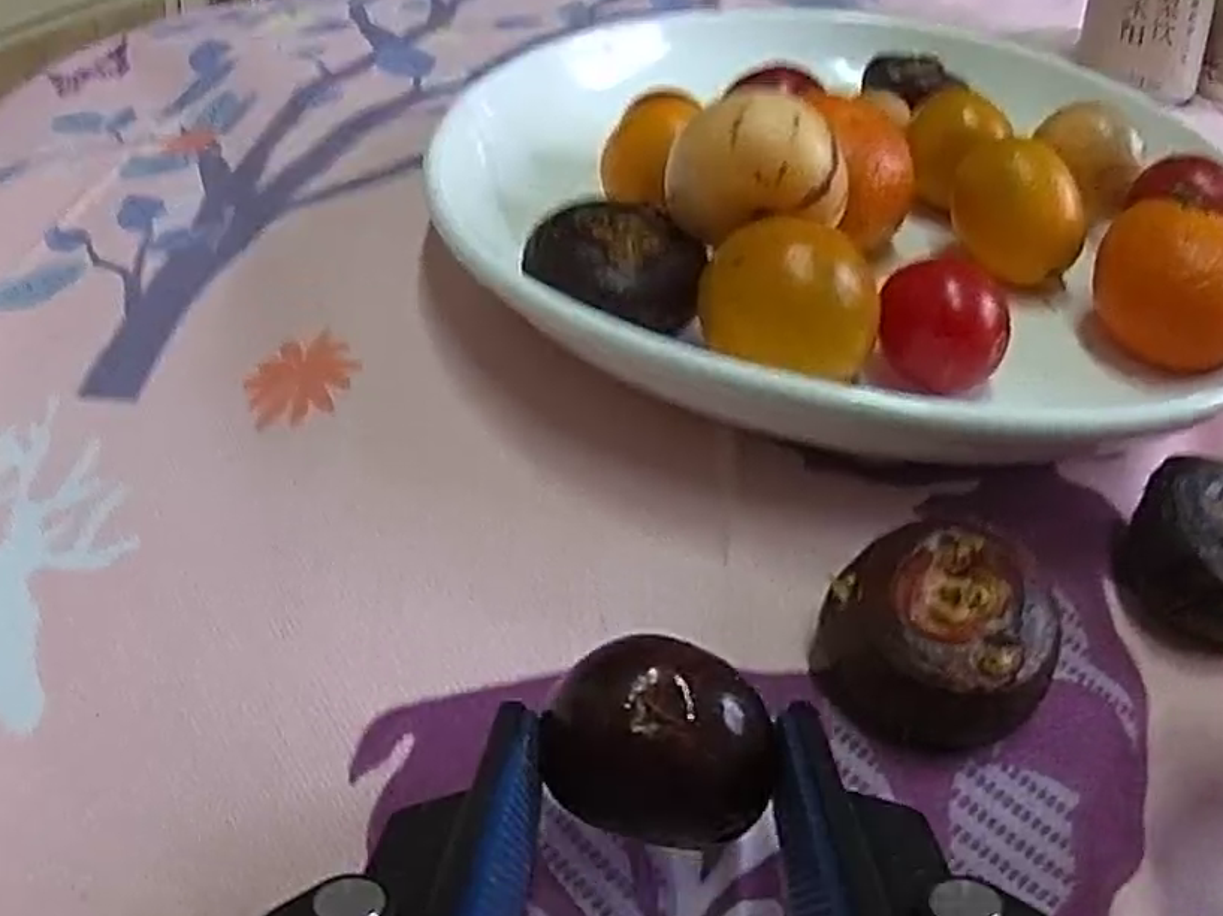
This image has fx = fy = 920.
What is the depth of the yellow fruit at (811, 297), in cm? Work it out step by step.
Physical size ≈ 3.6 cm
Endpoints: (704, 274), (878, 312)
Size in the image = √((878 − 704)² + (312 − 274)²) = 178 px
Depth = focal length × physical size ÷ size in the image = 920 × 3.6 ÷ 178 = 18.6 cm
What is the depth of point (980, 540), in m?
0.151
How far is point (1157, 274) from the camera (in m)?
0.187
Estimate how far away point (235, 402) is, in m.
0.213
